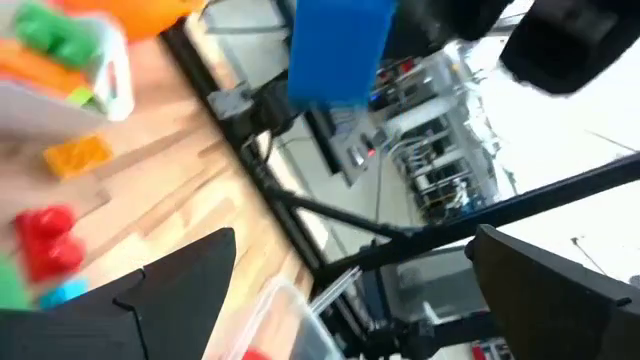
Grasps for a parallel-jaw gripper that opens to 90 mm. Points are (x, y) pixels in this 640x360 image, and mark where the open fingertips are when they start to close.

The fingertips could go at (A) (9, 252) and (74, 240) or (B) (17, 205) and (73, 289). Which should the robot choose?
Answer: A

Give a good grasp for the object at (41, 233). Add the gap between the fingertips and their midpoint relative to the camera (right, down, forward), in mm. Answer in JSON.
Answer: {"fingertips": [[0, 289], [81, 217]], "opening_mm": 88, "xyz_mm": [-248, 59, 288]}

